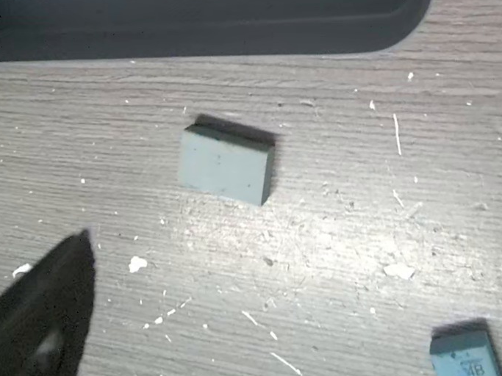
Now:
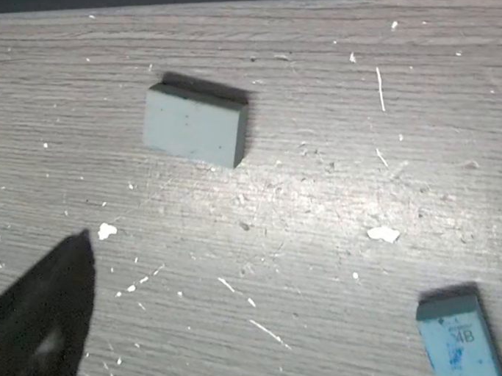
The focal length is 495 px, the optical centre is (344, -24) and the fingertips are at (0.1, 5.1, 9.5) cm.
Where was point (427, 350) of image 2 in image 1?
out of view
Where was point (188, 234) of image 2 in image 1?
[215, 268]
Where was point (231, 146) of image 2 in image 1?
[259, 184]
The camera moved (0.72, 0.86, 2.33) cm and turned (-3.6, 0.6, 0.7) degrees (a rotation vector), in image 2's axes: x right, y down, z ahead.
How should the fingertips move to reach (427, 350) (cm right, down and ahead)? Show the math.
Match in image 1: out of view, so can't triangulate
Estimated depth ~ 19.4 cm
Right of the camera ~ 3.3 cm
Down from the camera ~ 13.7 cm
Offset = (right, down, depth) - fingertips = (3.3, 13.7, 19.4) - (0.1, 5.1, 9.5) = (3.2, 8.6, 9.9) cm
Is that point where the fingertips would close? no
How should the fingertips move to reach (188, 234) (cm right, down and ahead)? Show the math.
Match in image 1: (215, 268)
Lens distortion: small
Without the rotation = (215, 268) rotated by (3.6, -0.6, -0.7) degrees = (217, 230)
Disparity in x = 217 - 188 = 29 px
Pixels from centre = 217 - 344 = -127 px
Depth = (focal length * move right - pixels from centre * move ahead) / disparity = (495 * 0.72 - (-127) * 2.33) / 29 = (356.4 - (-295.91)) / 29 = 652.31 / 29 = 22.5 cm
Right of the camera ~ -7.1 cm
Down from the camera ~ 11.0 cm
Offset = (right, down, depth) - fingertips = (-7.1, 11.0, 22.5) - (0.1, 5.1, 9.5) = (-7.2, 5.9, 13.0) cm
Is that point where the fingertips would close? no
